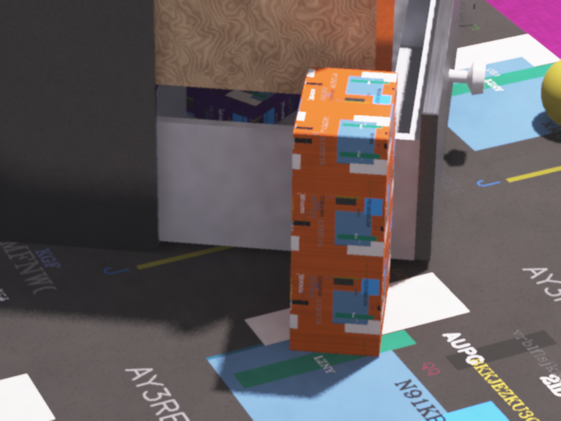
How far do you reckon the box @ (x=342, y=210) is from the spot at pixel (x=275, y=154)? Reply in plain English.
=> The 3D distance between the box @ (x=342, y=210) and the spot at pixel (x=275, y=154) comes to 0.14 metres.
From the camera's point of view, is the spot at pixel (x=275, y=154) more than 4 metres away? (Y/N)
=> N
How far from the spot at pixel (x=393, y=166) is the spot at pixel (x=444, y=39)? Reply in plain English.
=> Measured point to point, the spot at pixel (x=444, y=39) and the spot at pixel (x=393, y=166) are 0.16 metres apart.
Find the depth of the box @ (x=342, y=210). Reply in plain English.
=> From the lens, the box @ (x=342, y=210) is about 1.45 metres away.
